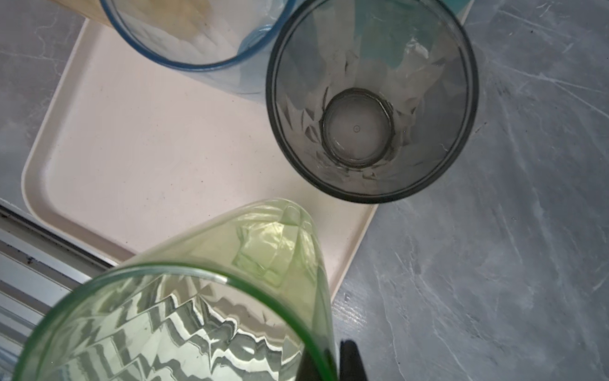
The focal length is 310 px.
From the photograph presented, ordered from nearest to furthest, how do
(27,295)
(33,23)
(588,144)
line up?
(588,144)
(33,23)
(27,295)

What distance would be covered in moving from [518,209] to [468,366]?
134mm

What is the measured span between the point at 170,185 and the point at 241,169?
0.201 feet

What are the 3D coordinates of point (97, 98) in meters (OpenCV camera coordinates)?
(-0.170, -0.073, 0.280)

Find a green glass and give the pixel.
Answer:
(172, 343)

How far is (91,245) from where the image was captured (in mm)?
288

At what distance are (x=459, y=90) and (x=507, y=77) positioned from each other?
16.9 centimetres

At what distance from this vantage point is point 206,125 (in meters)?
0.272

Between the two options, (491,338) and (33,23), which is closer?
(491,338)

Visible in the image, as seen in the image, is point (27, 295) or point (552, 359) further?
point (27, 295)

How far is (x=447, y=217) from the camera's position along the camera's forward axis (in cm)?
25.7

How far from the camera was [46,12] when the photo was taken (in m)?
0.283

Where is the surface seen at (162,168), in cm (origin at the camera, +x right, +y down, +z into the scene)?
(-11.7, -1.8, 27.9)

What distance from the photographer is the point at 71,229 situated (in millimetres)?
289

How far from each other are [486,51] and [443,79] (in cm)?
15.8

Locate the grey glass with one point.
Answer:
(371, 85)

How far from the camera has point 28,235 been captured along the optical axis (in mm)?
301

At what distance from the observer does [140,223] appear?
0.284 metres

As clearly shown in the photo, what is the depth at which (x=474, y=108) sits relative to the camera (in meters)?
0.115
